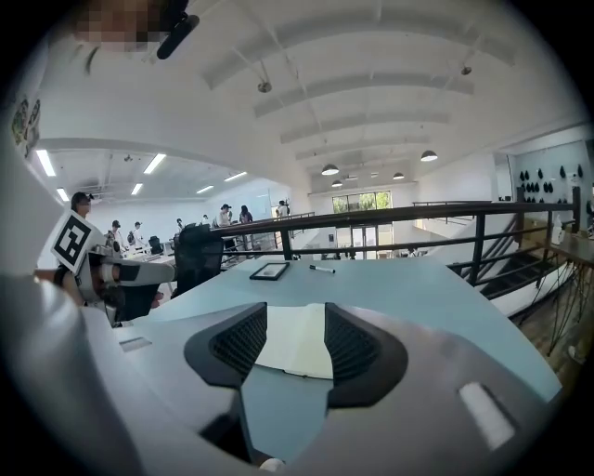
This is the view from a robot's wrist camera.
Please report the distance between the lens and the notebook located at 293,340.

27.9 centimetres

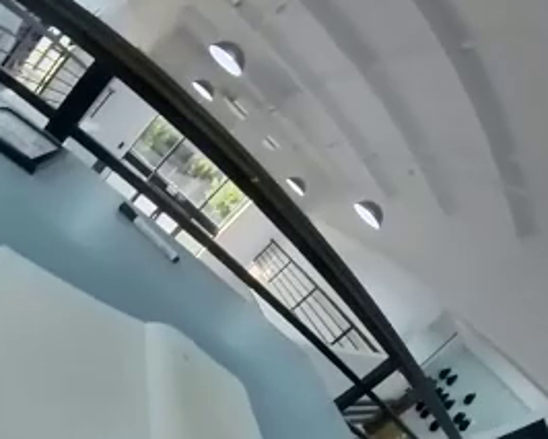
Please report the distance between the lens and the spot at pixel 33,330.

14.1 centimetres

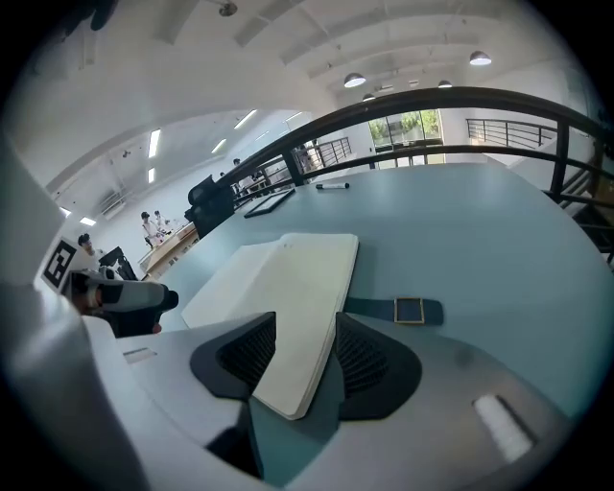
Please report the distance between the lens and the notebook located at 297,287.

16.2 centimetres

